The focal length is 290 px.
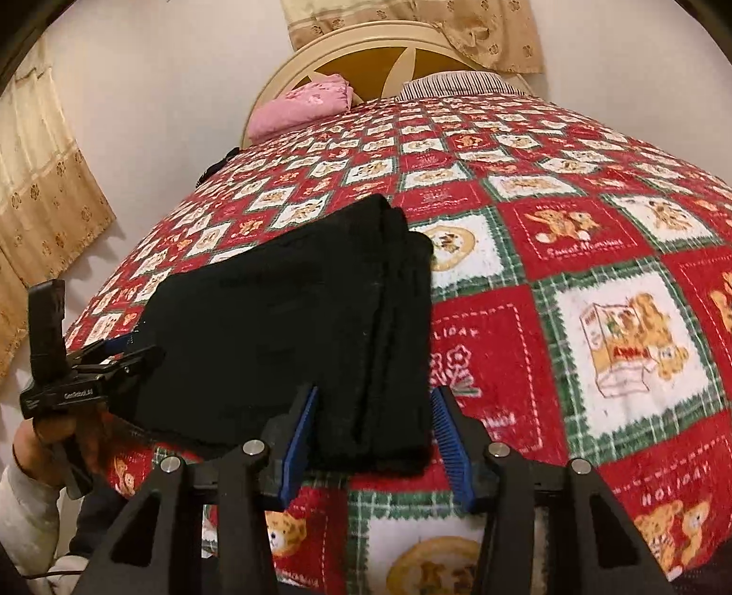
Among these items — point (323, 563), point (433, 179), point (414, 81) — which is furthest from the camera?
point (414, 81)

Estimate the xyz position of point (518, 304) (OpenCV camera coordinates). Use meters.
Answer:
(0.075, 0.003, 0.130)

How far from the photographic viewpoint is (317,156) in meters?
0.651

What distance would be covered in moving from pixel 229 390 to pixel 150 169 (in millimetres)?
2177

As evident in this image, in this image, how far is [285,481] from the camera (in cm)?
6.4

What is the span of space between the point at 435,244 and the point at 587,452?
153 mm

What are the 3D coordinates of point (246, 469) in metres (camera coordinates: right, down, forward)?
(-0.032, 0.045, 0.063)

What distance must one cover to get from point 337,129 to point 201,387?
3.239ft

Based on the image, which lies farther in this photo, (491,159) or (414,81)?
(414,81)

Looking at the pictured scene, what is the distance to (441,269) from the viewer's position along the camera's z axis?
0.554 ft

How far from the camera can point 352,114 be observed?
3.955 ft

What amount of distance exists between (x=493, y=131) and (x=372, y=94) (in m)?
1.343

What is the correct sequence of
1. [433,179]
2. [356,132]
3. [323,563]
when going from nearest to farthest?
[323,563]
[433,179]
[356,132]

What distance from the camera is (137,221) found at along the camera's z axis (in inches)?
56.14

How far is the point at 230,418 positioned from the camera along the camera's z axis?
143mm

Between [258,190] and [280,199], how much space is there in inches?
4.52

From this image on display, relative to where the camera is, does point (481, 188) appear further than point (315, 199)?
No

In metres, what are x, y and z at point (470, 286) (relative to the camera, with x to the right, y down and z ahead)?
(0.056, -0.006, 0.151)

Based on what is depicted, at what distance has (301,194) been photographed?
1.502 feet

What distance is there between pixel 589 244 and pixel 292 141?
119.2 cm

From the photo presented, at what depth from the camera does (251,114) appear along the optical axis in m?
1.629

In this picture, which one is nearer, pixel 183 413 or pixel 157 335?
pixel 183 413

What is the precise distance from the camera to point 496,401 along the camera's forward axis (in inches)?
4.12
